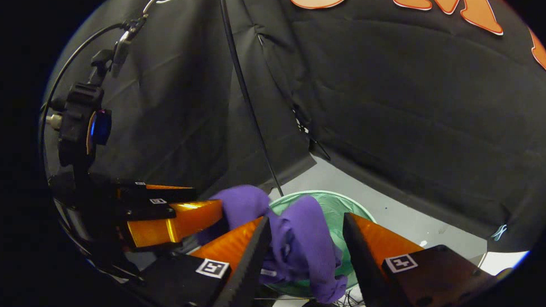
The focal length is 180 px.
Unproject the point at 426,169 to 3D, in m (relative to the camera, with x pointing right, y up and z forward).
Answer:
(0.650, -0.091, 0.565)

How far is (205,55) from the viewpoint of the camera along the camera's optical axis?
792mm

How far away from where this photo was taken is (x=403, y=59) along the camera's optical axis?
0.389m

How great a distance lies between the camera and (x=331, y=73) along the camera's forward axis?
683 millimetres

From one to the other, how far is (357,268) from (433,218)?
0.929m

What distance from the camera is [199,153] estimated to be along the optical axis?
3.581 feet

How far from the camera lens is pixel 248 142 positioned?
119.5cm

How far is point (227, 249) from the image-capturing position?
0.099m

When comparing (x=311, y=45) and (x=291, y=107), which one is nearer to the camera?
(x=311, y=45)

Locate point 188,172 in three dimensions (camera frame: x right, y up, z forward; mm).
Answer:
(-565, -149, 1108)

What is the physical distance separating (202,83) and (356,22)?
0.824m

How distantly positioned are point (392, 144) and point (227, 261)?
0.800 metres

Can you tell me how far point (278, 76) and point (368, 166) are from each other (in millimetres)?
775

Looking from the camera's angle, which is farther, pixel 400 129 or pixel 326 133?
pixel 326 133

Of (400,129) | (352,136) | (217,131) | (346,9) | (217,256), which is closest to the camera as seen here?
(217,256)

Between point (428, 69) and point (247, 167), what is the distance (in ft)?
3.956

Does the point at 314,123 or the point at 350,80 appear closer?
the point at 350,80

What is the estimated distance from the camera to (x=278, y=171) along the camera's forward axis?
4.413 ft

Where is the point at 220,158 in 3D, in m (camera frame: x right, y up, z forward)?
(-0.353, -0.043, 1.166)

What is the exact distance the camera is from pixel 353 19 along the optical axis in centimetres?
40.8

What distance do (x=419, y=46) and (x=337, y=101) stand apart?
1.589 ft

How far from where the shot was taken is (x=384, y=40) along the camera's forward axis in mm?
392

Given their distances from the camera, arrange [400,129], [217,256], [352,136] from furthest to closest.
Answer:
[352,136] > [400,129] > [217,256]
